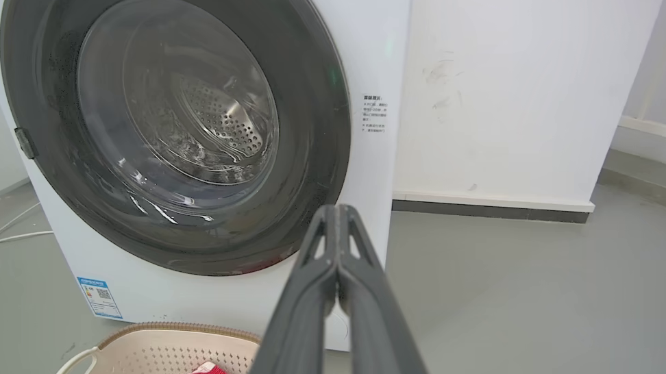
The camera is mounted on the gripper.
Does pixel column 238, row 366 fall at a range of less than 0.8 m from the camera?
yes
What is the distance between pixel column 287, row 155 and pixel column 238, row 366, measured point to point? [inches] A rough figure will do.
15
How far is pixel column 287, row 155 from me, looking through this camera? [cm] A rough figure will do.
45
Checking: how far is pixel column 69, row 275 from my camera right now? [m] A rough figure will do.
0.88
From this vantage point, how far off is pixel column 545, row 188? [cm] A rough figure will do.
107
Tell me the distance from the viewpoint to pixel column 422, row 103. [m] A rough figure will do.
1.00
